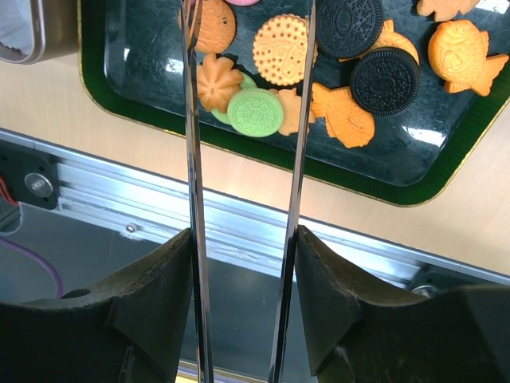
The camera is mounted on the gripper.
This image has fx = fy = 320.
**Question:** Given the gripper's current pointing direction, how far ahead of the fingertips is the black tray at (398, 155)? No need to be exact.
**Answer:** 12 cm

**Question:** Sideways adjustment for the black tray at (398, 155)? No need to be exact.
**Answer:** 13 cm to the right

